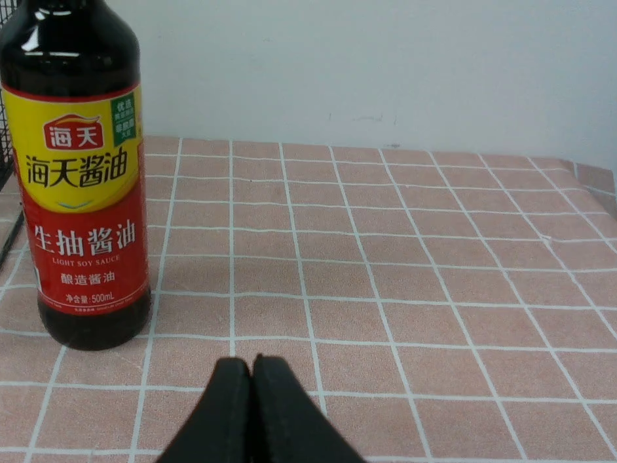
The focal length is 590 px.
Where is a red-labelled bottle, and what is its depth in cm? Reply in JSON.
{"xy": [67, 44], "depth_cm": 22.0}
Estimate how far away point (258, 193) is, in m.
0.497
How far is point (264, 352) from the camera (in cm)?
34.1
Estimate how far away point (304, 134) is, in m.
0.563
